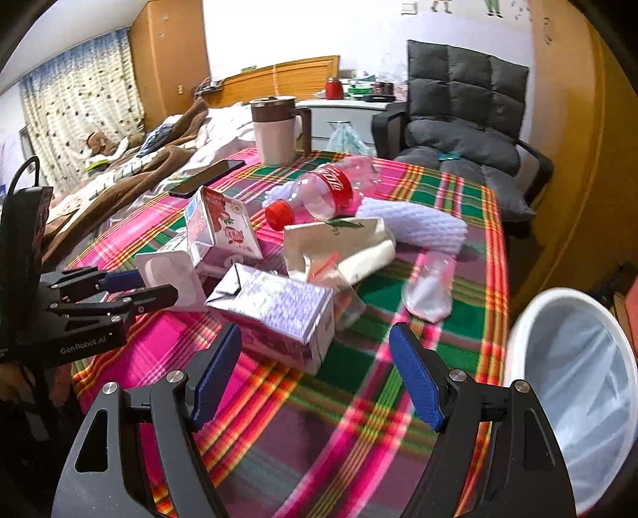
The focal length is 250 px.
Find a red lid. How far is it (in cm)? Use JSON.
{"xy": [280, 214], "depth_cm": 24.0}
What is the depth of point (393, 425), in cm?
11.8
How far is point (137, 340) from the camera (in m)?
0.173
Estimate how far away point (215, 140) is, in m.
0.888
